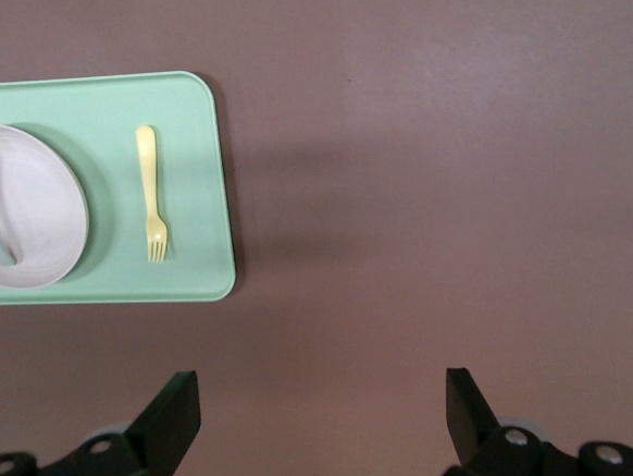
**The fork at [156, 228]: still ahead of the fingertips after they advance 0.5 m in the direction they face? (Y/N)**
N.

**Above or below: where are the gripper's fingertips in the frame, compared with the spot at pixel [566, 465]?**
In the frame, the gripper's fingertips are above the spot at pixel [566, 465].

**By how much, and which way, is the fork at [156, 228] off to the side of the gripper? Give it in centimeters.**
It comes to 21.7 cm to the left.

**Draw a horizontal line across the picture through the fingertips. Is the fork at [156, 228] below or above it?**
The fork at [156, 228] appears above the fingertips in the picture.

